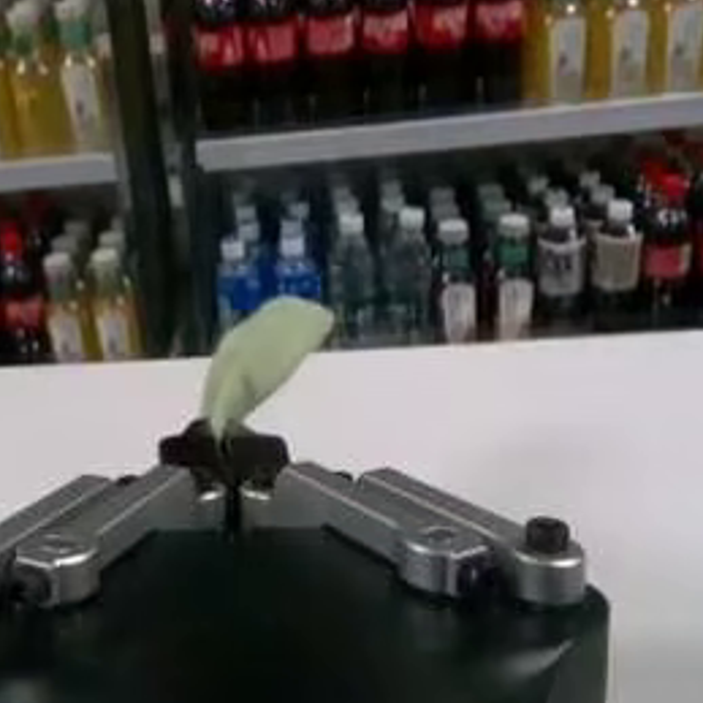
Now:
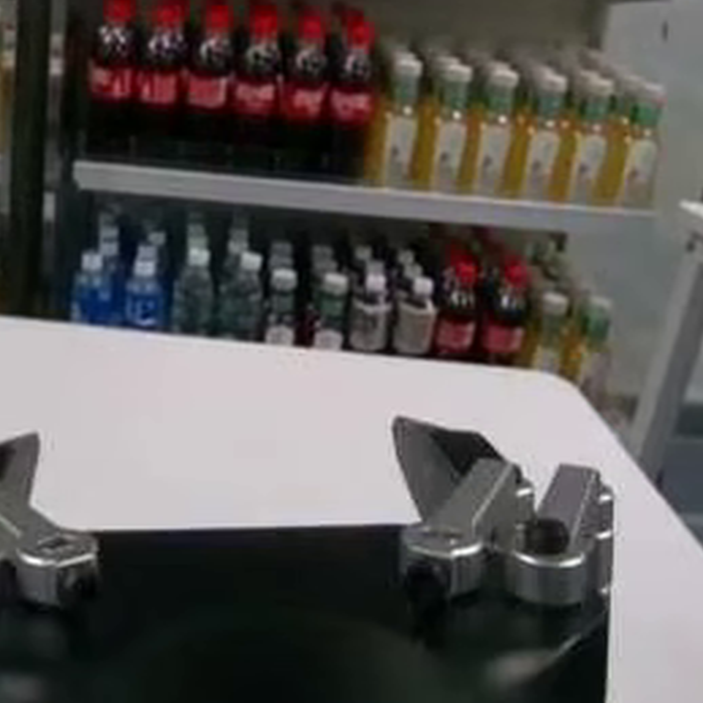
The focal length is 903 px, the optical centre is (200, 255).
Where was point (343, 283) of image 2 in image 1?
[523, 224]
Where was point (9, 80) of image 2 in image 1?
[109, 67]
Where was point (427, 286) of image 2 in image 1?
[625, 209]
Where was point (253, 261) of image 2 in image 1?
[414, 217]
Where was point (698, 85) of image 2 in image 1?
out of view
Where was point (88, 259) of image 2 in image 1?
[228, 247]
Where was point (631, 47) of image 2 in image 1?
out of view
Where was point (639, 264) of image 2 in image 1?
out of view
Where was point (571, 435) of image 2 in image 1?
out of view
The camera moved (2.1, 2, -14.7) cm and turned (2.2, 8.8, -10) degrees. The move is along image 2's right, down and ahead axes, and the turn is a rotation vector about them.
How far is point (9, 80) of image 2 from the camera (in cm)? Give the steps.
Same point in image 1: (109, 67)
Lens distortion: small
With the camera's turn undone = (109, 67) rotated by (-2.2, -8.8, 10) degrees = (0, 73)
Disparity in x = 0 − 9 = -9 px, too small to triangulate
Depth by eye ≈ 121.4 cm
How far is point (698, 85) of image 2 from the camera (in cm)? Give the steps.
Same point in image 1: out of view, so can't triangulate
Depth by eye ≈ 127.7 cm
